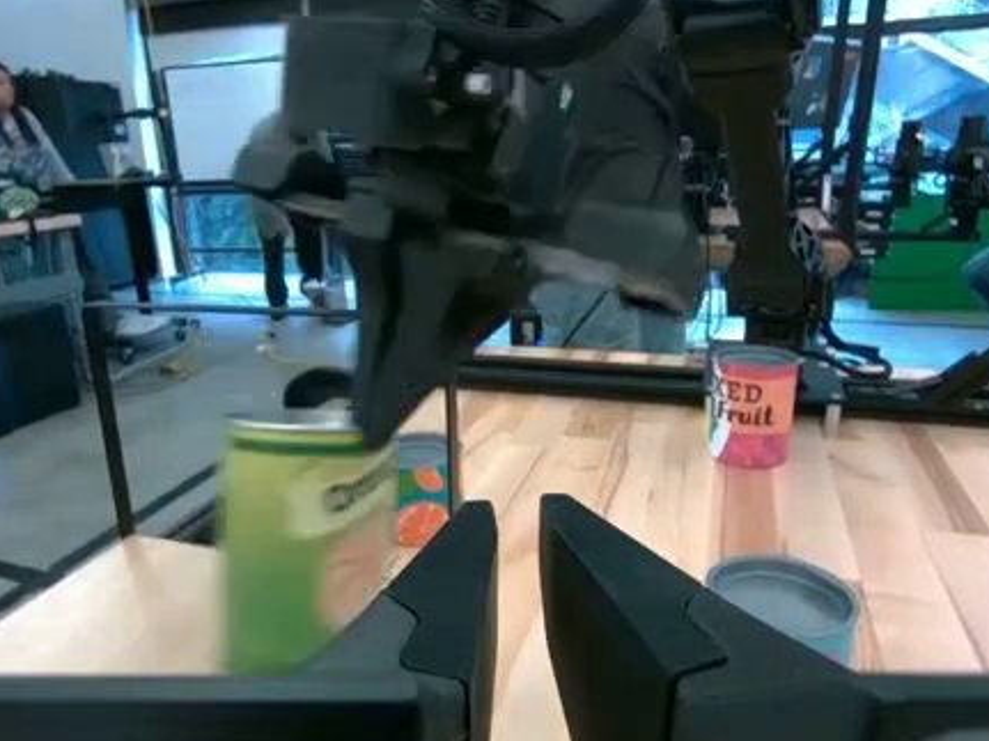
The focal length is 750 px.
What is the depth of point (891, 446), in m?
0.61
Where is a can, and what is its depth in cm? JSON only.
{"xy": [306, 510], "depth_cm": 26.0}
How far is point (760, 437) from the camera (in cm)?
57.4
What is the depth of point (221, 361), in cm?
421.9
